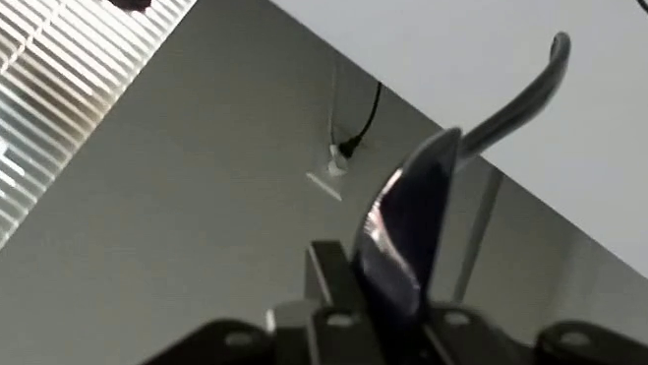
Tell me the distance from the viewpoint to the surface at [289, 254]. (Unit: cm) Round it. 110 centimetres.
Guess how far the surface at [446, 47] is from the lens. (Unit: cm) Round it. 65 centimetres.
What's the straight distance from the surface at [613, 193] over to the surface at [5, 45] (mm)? 851 millimetres.
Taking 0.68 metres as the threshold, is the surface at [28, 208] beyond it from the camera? Yes.
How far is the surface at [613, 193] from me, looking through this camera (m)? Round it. 0.71 metres.
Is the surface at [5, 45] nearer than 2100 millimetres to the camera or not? Yes.
